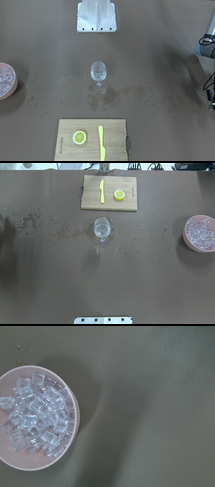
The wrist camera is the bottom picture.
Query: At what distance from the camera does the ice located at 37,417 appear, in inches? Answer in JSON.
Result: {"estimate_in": 12.8}
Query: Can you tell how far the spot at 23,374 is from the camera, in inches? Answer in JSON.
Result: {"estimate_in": 12.7}
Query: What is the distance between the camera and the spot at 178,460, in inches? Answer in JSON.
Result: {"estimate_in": 13.1}
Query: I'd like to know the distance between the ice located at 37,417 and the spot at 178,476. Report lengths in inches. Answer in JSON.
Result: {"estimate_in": 12.8}
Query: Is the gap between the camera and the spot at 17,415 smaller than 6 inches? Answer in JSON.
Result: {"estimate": false}
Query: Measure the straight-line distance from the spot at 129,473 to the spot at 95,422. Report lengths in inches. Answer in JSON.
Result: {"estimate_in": 5.5}
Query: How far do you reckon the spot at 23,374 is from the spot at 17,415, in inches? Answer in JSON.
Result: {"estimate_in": 3.5}
